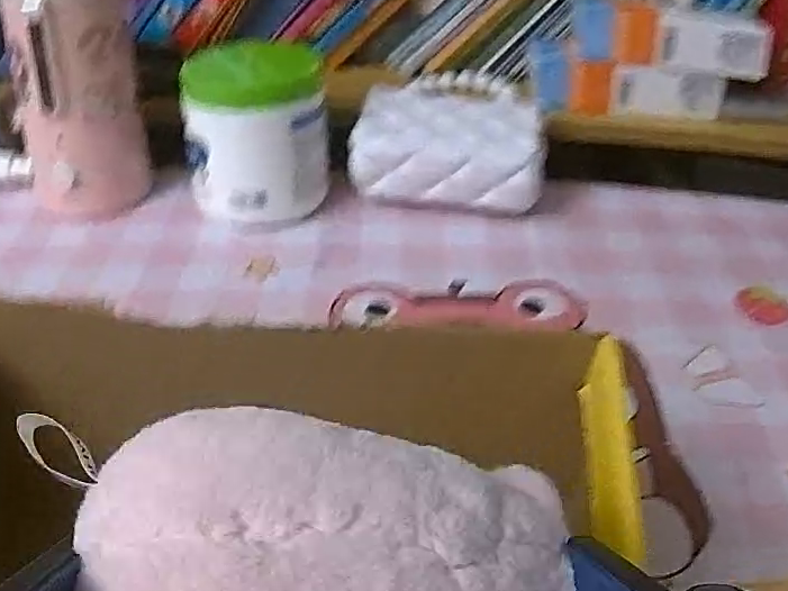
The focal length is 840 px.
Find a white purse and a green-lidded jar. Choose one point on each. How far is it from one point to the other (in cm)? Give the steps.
White purse: pixel (455, 141), depth: about 51.4 cm
Green-lidded jar: pixel (255, 110), depth: about 48.7 cm
Gap in the image plane: about 12.4 cm
Depth gap = 51.4 - 48.7 = 2.7 cm
Total distance = sqrt(gap in the image plane^2 + depth gap^2) = sqrt(12.4^2 + 2.7^2) = 12.7 cm
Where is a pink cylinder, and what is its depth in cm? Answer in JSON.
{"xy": [68, 34], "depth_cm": 47.9}
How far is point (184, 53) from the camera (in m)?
0.638
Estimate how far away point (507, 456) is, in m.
0.282
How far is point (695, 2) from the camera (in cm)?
56.5
